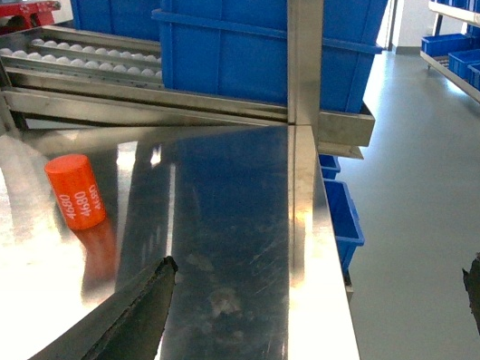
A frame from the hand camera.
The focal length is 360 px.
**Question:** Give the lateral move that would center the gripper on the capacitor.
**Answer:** My estimate is 26 centimetres to the left.

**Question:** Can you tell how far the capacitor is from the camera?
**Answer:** Looks like 42 centimetres.

